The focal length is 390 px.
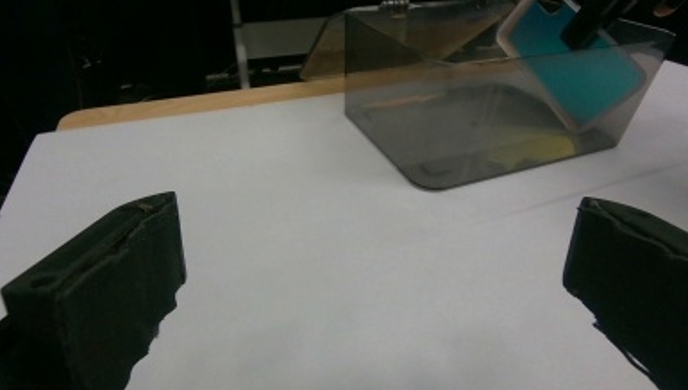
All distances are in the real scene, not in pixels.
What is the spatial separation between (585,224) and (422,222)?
0.619 feet

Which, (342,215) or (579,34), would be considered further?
(579,34)

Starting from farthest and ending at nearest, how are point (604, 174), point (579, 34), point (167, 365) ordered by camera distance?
1. point (579, 34)
2. point (604, 174)
3. point (167, 365)

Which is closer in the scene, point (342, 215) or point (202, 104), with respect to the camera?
point (342, 215)

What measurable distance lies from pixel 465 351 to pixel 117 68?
6.275ft

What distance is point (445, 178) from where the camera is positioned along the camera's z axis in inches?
11.66

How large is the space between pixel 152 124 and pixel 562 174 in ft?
1.234

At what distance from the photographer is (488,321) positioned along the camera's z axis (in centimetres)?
20.8

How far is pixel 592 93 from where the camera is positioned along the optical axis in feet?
1.004

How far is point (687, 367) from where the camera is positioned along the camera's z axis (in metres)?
0.063

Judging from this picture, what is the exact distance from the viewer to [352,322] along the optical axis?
0.673 feet

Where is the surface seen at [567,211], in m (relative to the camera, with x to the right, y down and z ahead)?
(0.163, 0.012, 0.285)

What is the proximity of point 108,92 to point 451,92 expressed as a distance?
71.62 inches

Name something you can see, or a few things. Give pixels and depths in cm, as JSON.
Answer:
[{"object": "phone case", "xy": [576, 68], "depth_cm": 28.3}]

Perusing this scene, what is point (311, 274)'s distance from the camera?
231 mm

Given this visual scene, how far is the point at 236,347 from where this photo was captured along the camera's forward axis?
191 mm

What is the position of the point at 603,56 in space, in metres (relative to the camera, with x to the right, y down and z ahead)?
(0.191, -0.102, 0.287)

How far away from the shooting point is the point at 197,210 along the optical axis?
27.5cm
